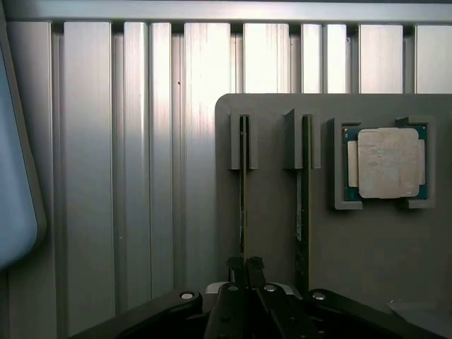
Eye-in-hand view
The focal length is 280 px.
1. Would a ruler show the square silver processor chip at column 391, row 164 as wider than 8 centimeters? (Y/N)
N
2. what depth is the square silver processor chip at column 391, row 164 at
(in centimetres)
17.0
